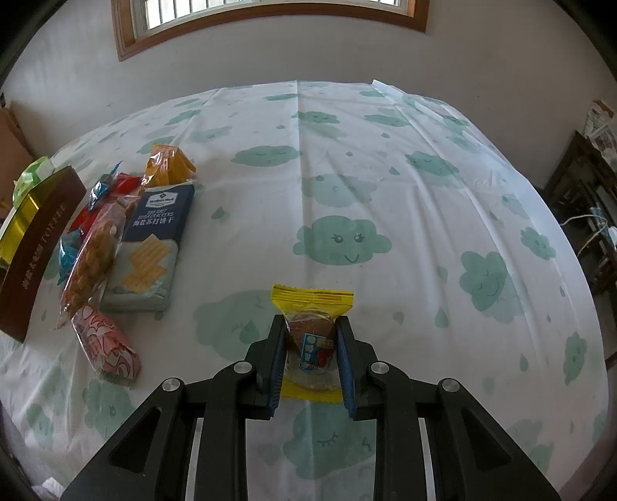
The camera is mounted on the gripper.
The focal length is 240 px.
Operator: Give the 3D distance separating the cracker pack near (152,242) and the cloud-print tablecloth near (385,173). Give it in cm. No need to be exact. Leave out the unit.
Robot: 21
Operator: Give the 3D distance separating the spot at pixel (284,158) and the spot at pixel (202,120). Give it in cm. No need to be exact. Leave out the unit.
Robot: 20
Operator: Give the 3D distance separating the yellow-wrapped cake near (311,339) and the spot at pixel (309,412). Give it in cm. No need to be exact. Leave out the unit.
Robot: 4
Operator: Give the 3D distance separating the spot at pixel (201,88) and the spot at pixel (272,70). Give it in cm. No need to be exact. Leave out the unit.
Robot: 37
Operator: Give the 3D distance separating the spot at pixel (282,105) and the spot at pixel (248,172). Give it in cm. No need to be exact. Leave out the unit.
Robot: 19
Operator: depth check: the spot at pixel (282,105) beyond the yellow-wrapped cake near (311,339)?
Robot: yes
